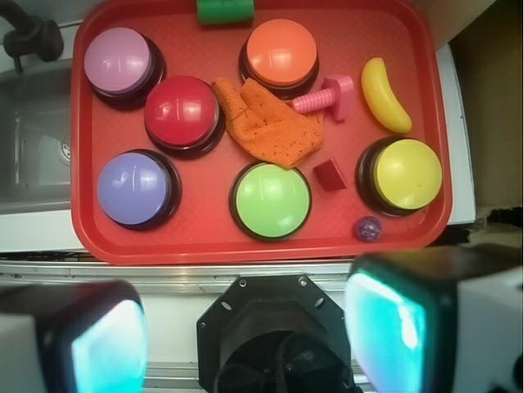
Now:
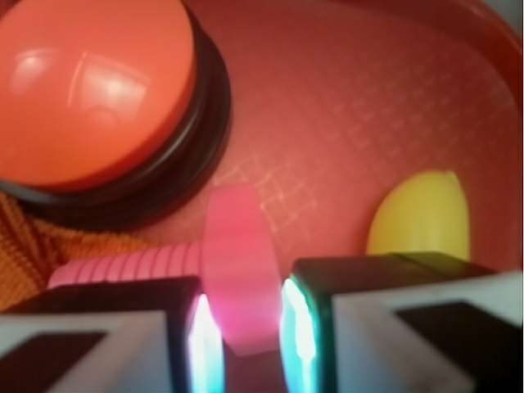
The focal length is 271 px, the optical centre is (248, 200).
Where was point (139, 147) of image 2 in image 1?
[310, 68]
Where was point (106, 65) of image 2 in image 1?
[296, 50]
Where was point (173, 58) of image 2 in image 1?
[310, 45]
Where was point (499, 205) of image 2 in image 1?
[404, 65]
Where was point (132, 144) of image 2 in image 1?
[309, 67]
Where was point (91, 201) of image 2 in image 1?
[299, 85]
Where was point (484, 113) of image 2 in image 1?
[393, 36]
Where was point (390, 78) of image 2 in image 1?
[359, 33]
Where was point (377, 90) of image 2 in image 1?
[355, 38]
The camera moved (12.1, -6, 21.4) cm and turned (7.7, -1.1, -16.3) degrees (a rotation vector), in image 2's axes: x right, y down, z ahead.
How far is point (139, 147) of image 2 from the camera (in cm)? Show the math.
In image 1: (310, 68)
Lens distortion: small
Corrected for the turn = (310, 68) rotated by (-7.7, 1.1, 16.3) degrees = (340, 131)
Disparity in x = 340 - 139 = 201 px
Pixels from centre = 340 - 248 = 92 px
Depth = (focal length * move right - pixels from centre * move ahead) / disparity = (271 * 12.1 - 92 * 21.4) / 201 = (3279.1 - 1968.8) / 201 = 1310.3 / 201 = 6.5 cm
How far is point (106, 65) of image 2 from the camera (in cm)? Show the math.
In image 1: (296, 50)
Lens distortion: too large to triangulate
Depth by eye: about 6.2 cm
